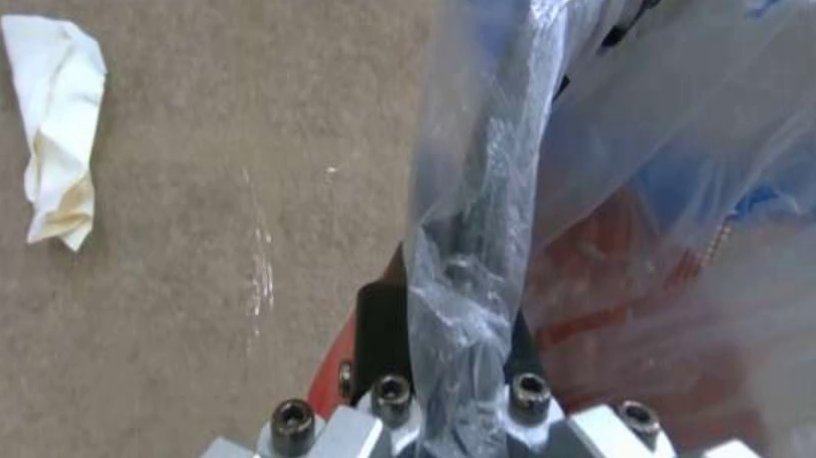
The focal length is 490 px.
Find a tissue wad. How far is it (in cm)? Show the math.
Pixel: (57, 128)
Edges: (50, 19), (78, 249)
Size in pixels = sqrt((78 - 50)^2 + (249 - 19)^2) = 232 px
Real size ≈ 21.1 cm
Depth = focal length * real size / size in pixels = 490 * 21.1 / 232 = 44.6 cm
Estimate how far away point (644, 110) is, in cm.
15.7
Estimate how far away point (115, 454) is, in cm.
39.3
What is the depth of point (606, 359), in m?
0.213
